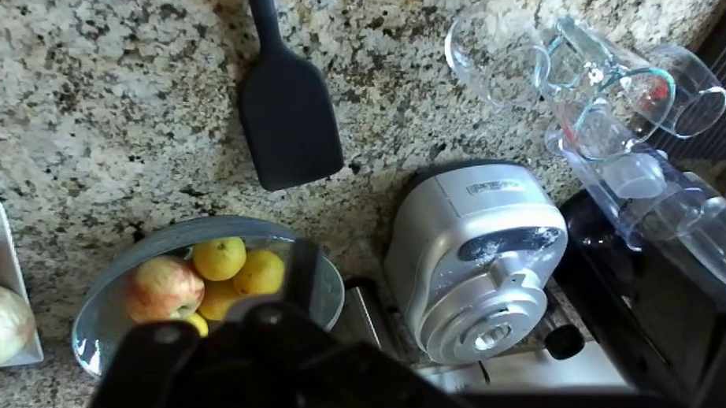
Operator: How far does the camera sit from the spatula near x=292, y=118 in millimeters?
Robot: 595 mm
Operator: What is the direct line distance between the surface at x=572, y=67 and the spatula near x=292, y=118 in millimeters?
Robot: 290 mm
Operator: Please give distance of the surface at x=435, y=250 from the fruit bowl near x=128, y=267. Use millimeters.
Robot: 327 mm
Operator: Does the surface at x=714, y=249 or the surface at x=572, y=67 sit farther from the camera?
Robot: the surface at x=714, y=249
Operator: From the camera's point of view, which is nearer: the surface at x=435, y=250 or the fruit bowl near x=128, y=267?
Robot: the fruit bowl near x=128, y=267
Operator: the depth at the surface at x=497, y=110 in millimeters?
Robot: 704 mm
